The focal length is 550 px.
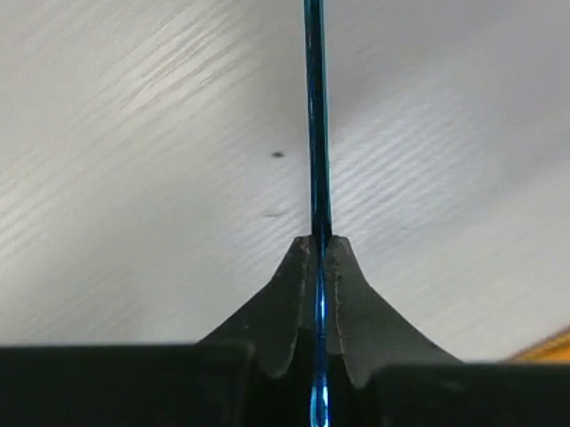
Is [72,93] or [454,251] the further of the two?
[454,251]

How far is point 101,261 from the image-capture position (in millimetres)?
195

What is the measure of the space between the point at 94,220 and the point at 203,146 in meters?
0.047

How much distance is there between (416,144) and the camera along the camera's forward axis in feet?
0.557

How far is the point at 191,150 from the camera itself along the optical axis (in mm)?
173

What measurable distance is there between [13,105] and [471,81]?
0.138 m

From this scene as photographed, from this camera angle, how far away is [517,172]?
0.569 ft

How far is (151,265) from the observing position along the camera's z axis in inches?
7.68

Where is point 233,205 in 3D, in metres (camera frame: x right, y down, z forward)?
(-0.017, -0.003, 0.182)

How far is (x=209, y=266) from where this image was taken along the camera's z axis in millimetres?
195

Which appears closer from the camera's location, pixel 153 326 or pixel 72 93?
pixel 72 93

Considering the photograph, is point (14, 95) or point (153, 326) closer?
point (14, 95)

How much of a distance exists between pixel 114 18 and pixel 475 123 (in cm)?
11.1

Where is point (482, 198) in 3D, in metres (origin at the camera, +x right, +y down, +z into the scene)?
(0.066, -0.005, 0.179)

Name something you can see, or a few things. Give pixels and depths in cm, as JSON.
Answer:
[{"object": "blue utensil", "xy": [311, 56], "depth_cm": 15.7}]

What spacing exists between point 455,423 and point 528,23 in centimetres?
14.9

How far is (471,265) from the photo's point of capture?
0.630 ft

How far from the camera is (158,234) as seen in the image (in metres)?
0.189
